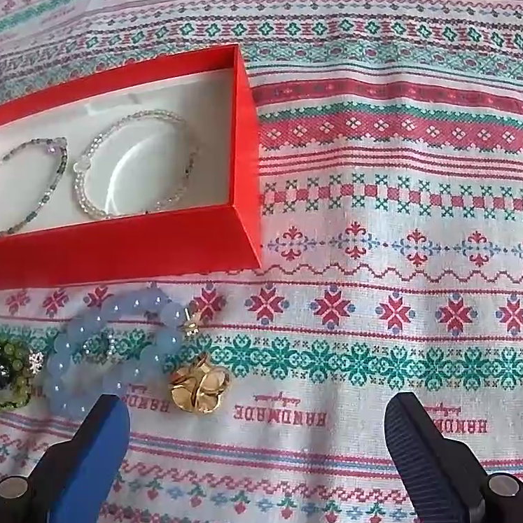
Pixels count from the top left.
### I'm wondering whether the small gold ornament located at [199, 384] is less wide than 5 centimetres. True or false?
true

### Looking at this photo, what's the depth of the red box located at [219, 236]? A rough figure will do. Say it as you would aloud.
seventeen centimetres

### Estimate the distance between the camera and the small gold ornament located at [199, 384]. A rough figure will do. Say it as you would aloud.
eighteen centimetres

